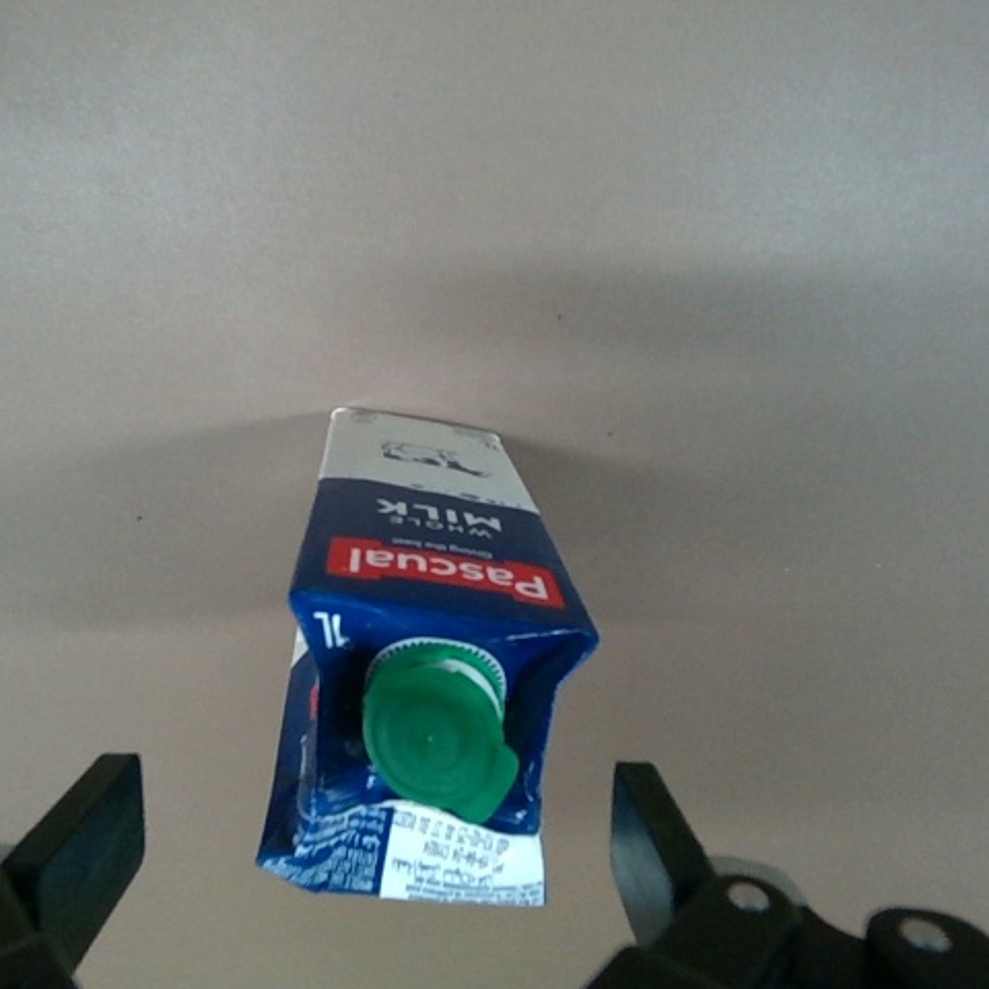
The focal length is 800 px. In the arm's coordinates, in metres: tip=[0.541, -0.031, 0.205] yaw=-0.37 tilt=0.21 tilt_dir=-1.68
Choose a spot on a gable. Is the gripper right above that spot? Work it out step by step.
Gable: at (373, 866)
Spot straight below the gripper: (378, 784)
Gap right in the image ≈ -0.002 m
Gap up in the image ≈ -0.023 m
Image right, in the arm's axes = (cos(yaw), sin(yaw)) = (cos(-0.37), sin(-0.37)) = (0.932, -0.362)
Image up, in the arm's axes = (-sin(yaw), cos(yaw)) = (0.362, 0.932)
Move = gap right × image right + gap up × image up = -0.002 × (0.932, -0.362) + (-0.023) × (0.362, 0.932) = (-0.010, -0.021) m
New position = tip + move = (0.541, -0.031) + (-0.010, -0.021) = (0.531, -0.052) m
Distance to move = √((-0.010)² + (-0.021)²) = 0.023 m
Lined up (within 0.02 m)? 0.023 ≥ 0.02, so no
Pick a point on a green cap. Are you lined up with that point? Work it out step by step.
Green cap: at (435, 724)
Spot straight below the gripper: (378, 784)
Gap right in the image ≈ 0.012 m
Gap up in the image ≈ 0.015 m
Image right, in the arm's axes = (cos(yaw), sin(yaw)) = (cos(-0.37), sin(-0.37)) = (0.932, -0.362)
Image up, in the arm's axes = (-sin(yaw), cos(yaw)) = (0.362, 0.932)
Move = gap right × image right + gap up × image up = 0.012 × (0.932, -0.362) + 0.015 × (0.362, 0.932) = (0.017, 0.010) m
New position = tip + move = (0.541, -0.031) + (0.017, 0.010) = (0.558, -0.021) m
Distance to move = √(0.017² + 0.010²) = 0.01972 m
Lined up (within 0.02 m)? 0.01972 < 0.02, so yes
